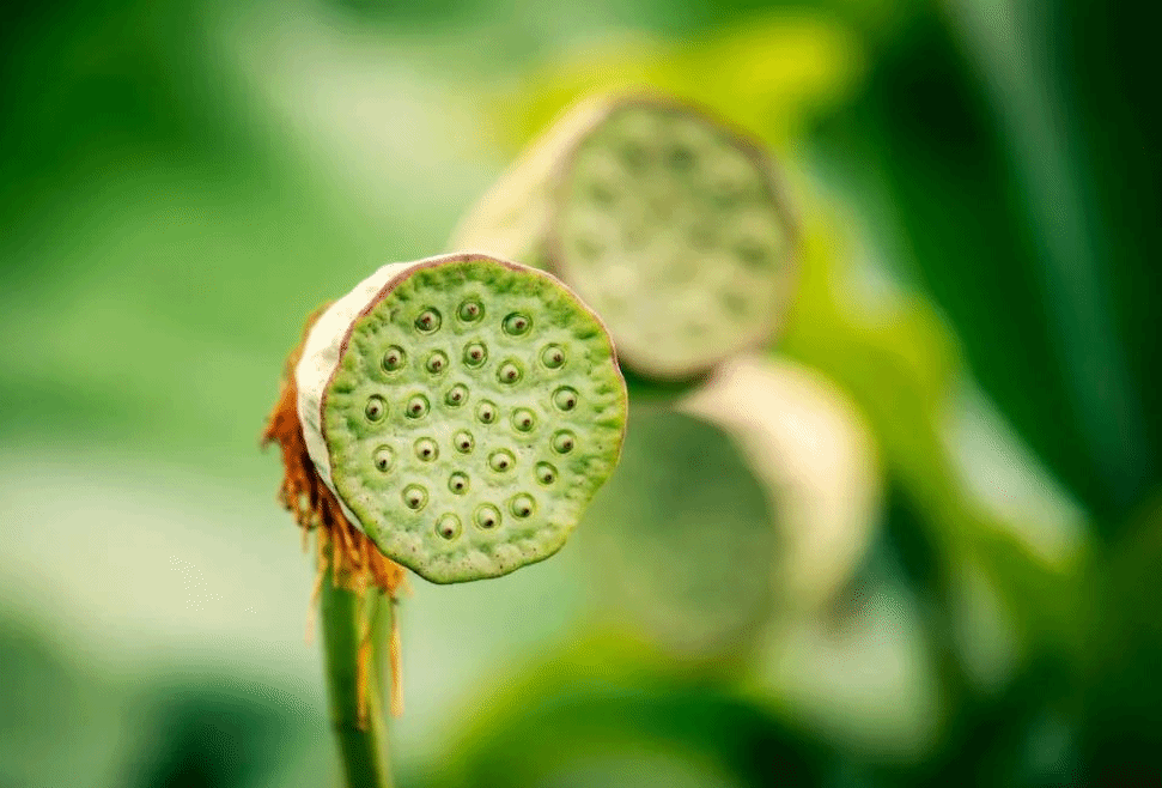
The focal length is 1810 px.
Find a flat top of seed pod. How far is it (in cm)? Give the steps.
Pixel: (473, 417)
Opposite edges: (432, 580), (511, 264)
Span in the image = √((511 − 432)² + (580 − 264)²) = 326 px
Real span ≈ 8.4 cm
Depth = focal length × real span ÷ span in the image = 1810 × 8.4 ÷ 326 = 46.6 cm
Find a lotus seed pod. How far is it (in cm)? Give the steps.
Pixel: (650, 229)
Opposite edges: (521, 162), (784, 303)
Span in the image = √((784 − 521)² + (303 − 162)²) = 298 px
Real span ≈ 10.2 cm
Depth = focal length × real span ÷ span in the image = 1810 × 10.2 ÷ 298 = 62.0 cm
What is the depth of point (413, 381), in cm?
46.9
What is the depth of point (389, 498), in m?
0.46
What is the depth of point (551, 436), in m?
0.47
